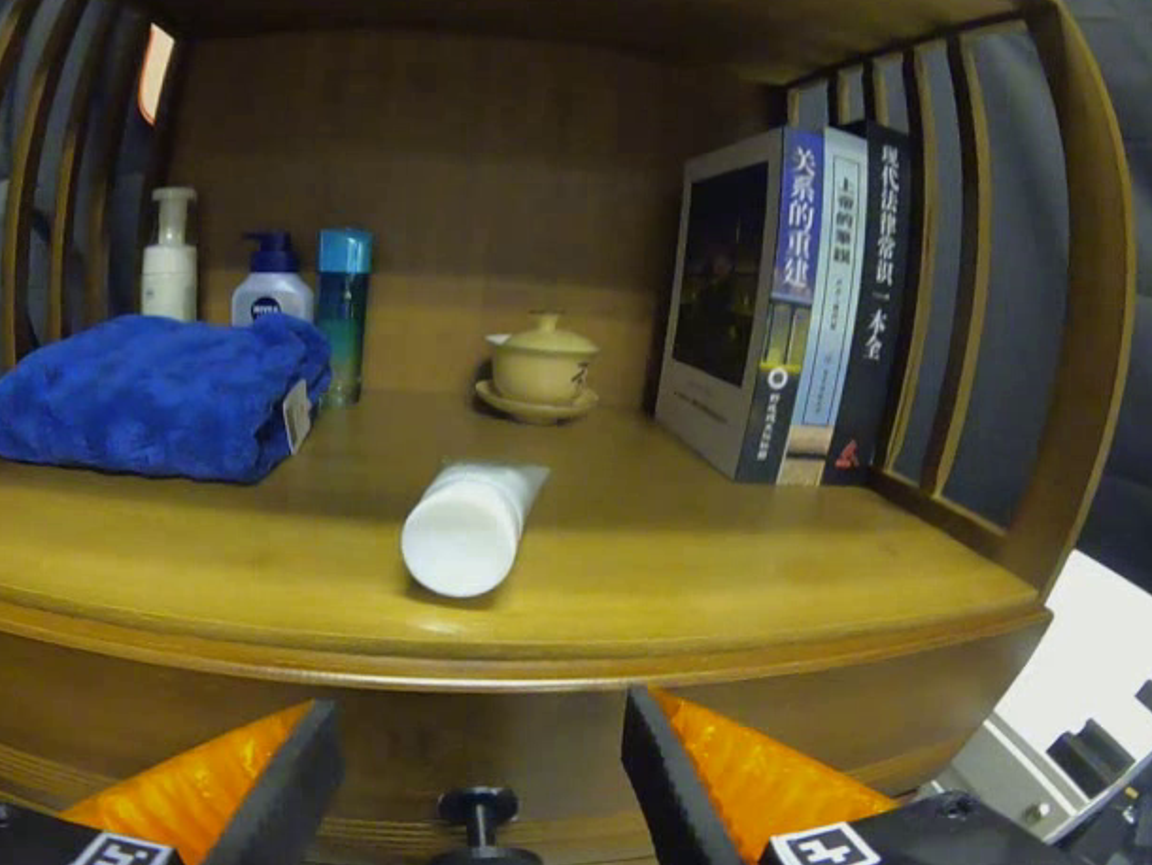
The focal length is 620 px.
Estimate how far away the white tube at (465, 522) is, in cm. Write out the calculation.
True span ≈ 3.6 cm
Edges: (415, 503), (517, 542)
Span in pixels = √((517 − 415)² + (542 − 503)²) = 109 px
Depth = focal length × true span ÷ span in pixels = 620 × 3.6 ÷ 109 = 20.5 cm
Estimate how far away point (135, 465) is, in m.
0.268
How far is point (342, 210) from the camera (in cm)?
47.0
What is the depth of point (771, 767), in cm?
9.9
